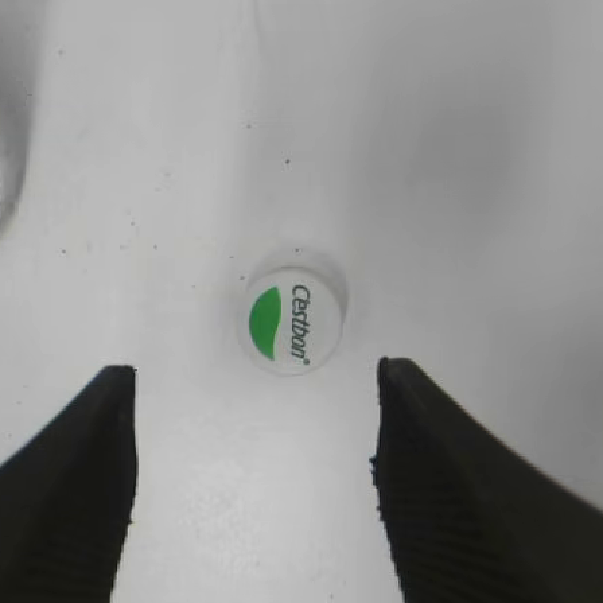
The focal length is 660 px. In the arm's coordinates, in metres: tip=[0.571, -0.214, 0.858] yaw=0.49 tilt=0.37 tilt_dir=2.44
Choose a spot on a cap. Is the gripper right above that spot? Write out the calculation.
Cap: pixel (294, 322)
Going straight down, the gripper lands at: (286, 347)
Error right in the picture ≈ 0.003 m
Error up in the picture ≈ 0.008 m
Picture right, in the arm's axes = (cos(yaw), sin(yaw)) = (cos(0.49), sin(0.49)) = (0.882, 0.471)
Picture up, in the arm's axes = (-sin(yaw), cos(yaw)) = (-0.471, 0.882)
Move = error right × picture right + error up × picture up = 0.003 × (0.882, 0.471) + 0.008 × (-0.471, 0.882) = (-0.001, 0.008) m
New position = tip + move = (0.571, -0.214) + (-0.001, 0.008) = (0.570, -0.206) m
Distance to move = √((-0.001)² + 0.008²) = 0.008 m
Lined up (within 0.02 m)? 0.008 < 0.02, so yes
